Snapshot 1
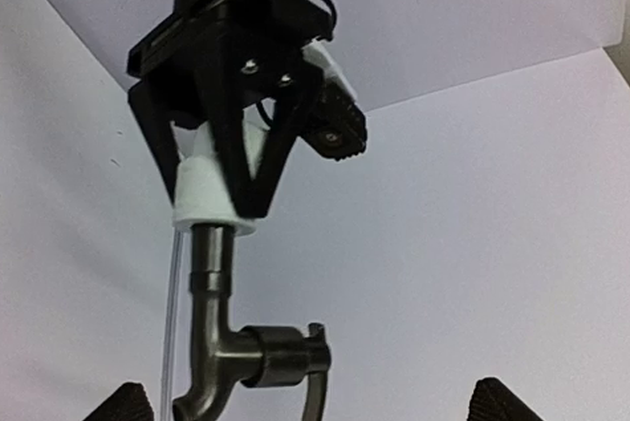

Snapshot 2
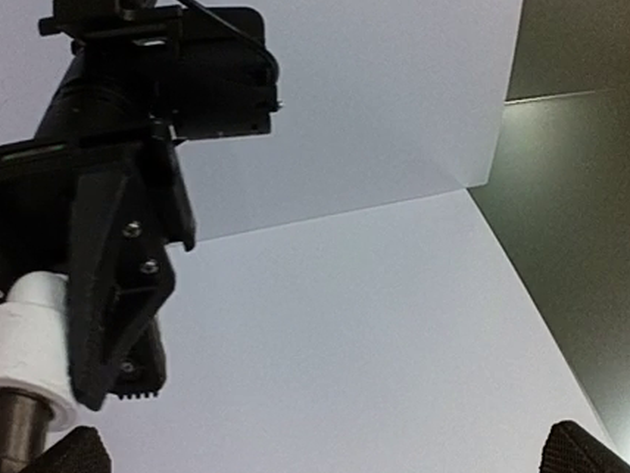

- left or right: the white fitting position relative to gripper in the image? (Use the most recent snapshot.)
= left
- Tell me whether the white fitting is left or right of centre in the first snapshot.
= left
